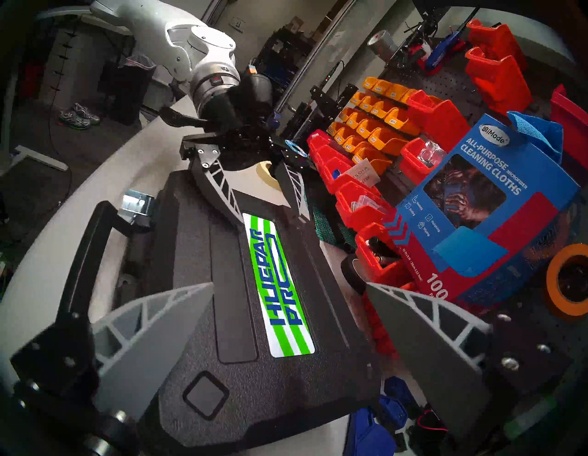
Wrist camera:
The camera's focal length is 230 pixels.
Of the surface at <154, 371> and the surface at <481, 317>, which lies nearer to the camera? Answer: surface at <154, 371>
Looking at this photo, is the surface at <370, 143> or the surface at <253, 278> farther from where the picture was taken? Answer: surface at <370, 143>
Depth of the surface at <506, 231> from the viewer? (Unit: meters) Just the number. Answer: 0.218
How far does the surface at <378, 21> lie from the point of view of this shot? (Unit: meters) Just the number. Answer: 1.141
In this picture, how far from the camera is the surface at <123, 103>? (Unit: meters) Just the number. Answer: 1.744
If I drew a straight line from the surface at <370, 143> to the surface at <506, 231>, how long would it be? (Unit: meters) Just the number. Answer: 0.574
